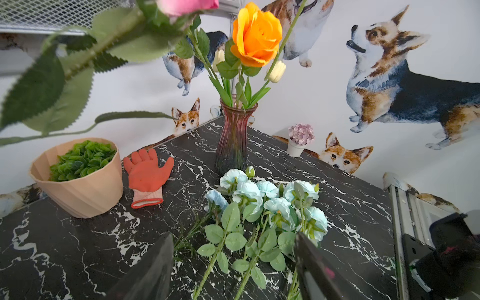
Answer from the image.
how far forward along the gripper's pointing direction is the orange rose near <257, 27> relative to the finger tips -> Around 0.209 m to go.
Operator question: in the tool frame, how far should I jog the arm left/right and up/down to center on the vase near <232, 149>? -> The alignment correction needed for the vase near <232, 149> in the tool frame is 0.007 m left and 0.125 m down.
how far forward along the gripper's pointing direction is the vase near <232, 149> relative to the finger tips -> Around 0.343 m to go.
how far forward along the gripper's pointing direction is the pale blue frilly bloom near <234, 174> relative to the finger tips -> Around 0.300 m to go.
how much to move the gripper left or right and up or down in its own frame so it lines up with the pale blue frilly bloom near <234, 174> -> Move the gripper 0.003 m left and 0.172 m down.
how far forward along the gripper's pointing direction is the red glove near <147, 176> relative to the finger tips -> Around 0.298 m to go.
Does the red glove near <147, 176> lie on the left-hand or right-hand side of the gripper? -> My answer: left.
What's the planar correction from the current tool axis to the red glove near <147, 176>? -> The in-plane displacement from the gripper axis to the red glove near <147, 176> amounts to 0.229 m left and 0.177 m down.
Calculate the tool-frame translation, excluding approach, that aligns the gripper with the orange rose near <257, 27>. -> Aligning the claw with the orange rose near <257, 27> in the tool frame takes 0.031 m right and 0.120 m up.
